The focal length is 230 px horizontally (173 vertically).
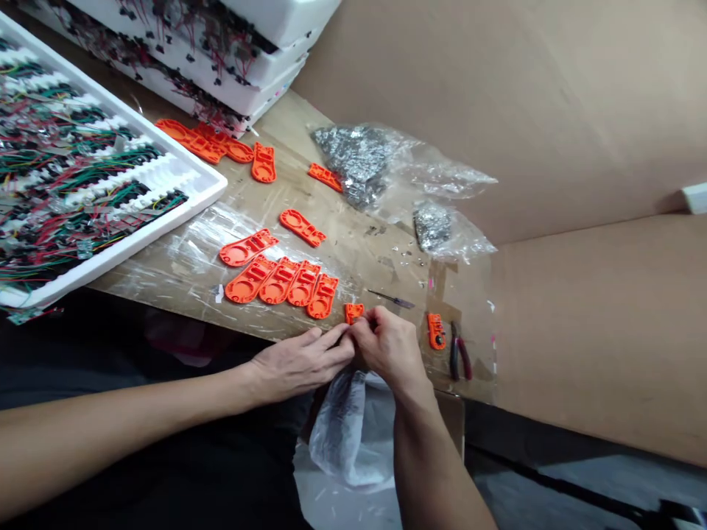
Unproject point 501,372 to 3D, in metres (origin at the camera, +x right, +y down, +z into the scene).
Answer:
(0.343, 0.346, 0.669)

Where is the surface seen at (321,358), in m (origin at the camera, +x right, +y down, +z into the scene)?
(-0.041, 0.159, 0.298)

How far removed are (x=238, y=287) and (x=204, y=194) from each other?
15.2cm

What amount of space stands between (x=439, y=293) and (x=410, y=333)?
304mm

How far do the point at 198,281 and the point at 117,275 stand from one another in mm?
79

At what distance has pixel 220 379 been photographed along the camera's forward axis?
233 mm

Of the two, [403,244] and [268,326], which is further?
[403,244]

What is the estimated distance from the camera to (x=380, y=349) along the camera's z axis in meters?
0.312

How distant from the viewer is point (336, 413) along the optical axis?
549mm

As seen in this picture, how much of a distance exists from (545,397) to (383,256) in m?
0.536

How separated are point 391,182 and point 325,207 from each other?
188 millimetres

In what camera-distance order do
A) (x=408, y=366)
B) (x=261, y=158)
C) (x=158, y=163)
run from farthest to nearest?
(x=261, y=158) > (x=408, y=366) > (x=158, y=163)

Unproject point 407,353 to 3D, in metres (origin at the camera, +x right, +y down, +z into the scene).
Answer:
(0.064, 0.147, 0.315)

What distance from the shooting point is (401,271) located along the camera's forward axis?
53.1 cm

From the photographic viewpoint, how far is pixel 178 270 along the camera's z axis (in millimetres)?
228

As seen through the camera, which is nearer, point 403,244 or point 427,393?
point 427,393

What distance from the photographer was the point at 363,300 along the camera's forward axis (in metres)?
0.426

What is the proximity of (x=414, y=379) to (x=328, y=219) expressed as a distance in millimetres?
332

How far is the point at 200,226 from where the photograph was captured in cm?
25.8

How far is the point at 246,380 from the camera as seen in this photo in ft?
0.801

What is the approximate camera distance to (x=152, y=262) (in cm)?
21.1

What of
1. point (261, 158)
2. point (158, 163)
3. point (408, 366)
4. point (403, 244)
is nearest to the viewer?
point (158, 163)

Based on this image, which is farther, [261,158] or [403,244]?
[403,244]
